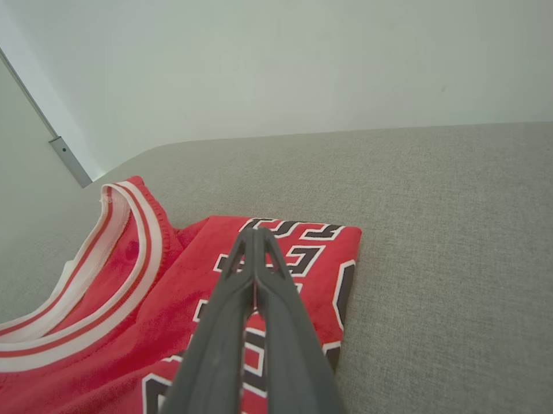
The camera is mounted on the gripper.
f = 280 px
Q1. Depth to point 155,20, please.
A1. 0.626 metres.

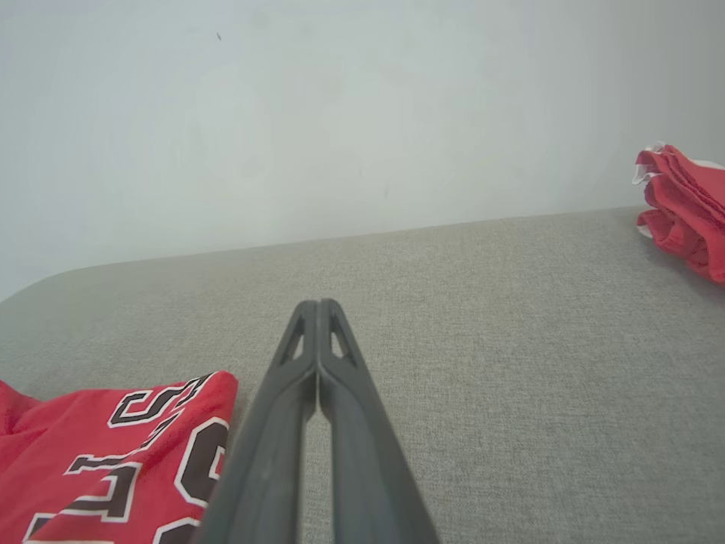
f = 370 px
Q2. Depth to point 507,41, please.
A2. 0.462 metres.

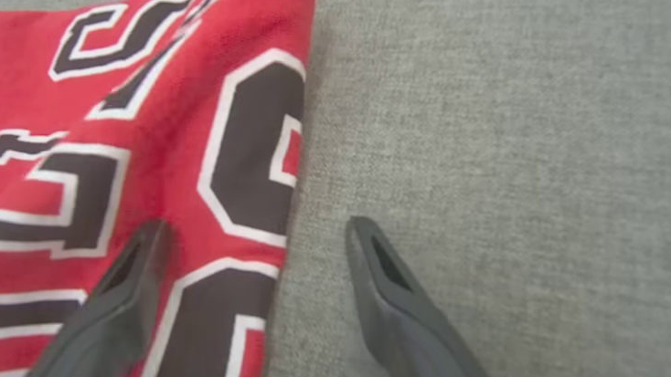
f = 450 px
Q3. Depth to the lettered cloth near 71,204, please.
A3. 0.088 metres.

